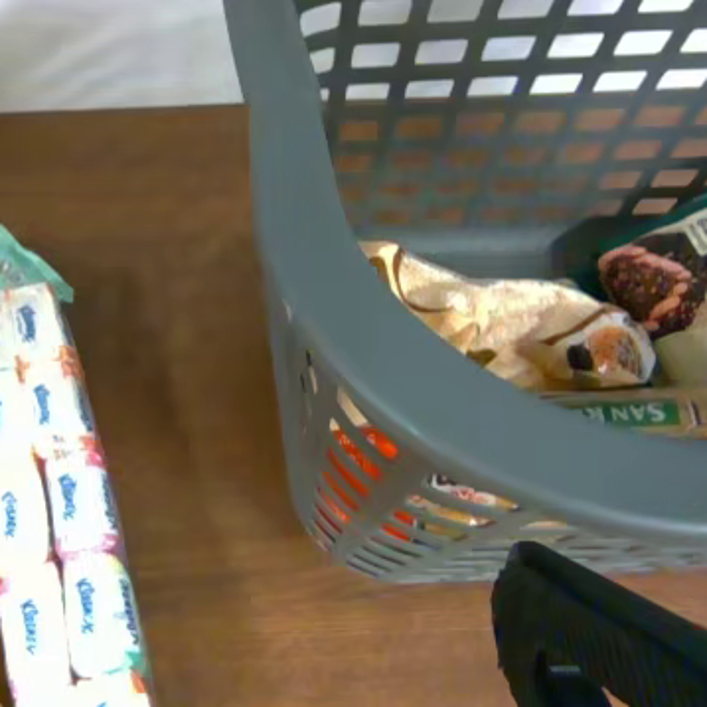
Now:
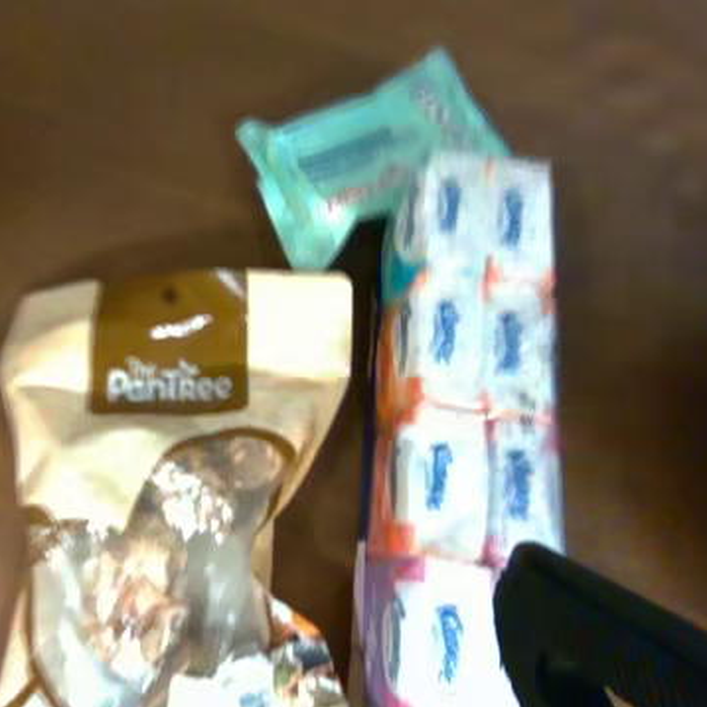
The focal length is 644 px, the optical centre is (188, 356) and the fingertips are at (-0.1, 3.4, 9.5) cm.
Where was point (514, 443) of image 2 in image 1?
[60, 470]
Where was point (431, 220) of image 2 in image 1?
out of view
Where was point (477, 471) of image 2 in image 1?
[37, 499]
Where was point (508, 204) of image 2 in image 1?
[23, 315]
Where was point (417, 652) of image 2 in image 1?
[11, 643]
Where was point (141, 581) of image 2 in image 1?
out of view
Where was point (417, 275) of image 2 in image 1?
out of view
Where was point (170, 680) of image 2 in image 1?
out of view
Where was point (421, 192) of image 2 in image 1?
out of view
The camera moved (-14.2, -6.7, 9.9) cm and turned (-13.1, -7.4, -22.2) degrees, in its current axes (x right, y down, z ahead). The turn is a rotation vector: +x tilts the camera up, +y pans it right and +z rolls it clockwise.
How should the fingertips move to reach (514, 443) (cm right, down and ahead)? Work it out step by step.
Match in image 1: (60, 470)
Lens distortion: small
With the camera's turn undone = (60, 470) rotated by (13.1, 7.4, 22.2) degrees = (139, 285)
Parallax in x = 139 − 514 = -375 px
Pixels from centre = 139 − 188 = -49 px
Depth = (focal length × move right − pixels from centre × move ahead) / parallax = (644 × (-14.2) − (-49) × 9.9) / (-375) = (-9144.8 − (-485.1)) / (-375) = -8659.7 / (-375) = 23.1 cm
Right of the camera = (x − centre x) × depth / focal length = (514 − 188) × 23.1 / 644 = 11.7 cm
Down from the camera = (y − centre y) × depth / focal length = (443 − 356) × 23.1 / 644 = 3.1 cm
Offset = (right, down, depth) − fingertips = (11.7, 3.1, 23.1) − (-0.1, 3.4, 9.5) = (11.8, -0.3, 13.6) cm
Between the fingers? no
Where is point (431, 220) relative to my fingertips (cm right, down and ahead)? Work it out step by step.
Match in image 1: out of view, so can't triangulate
Depth by eye ≈ 24.8 cm
Right of the camera = (x − centre x) × depth / focal length = (431 − 188) × 24.8 / 644 = 9.4 cm
Down from the camera = (y − centre y) × depth / focal length = (220 − 356) × 24.8 / 644 = -5.2 cm
Offset = (right, down, depth) − fingertips = (9.4, -5.2, 24.8) − (-0.1, 3.4, 9.5) = (9.5, -8.6, 15.3) cm
Between the fingers? no
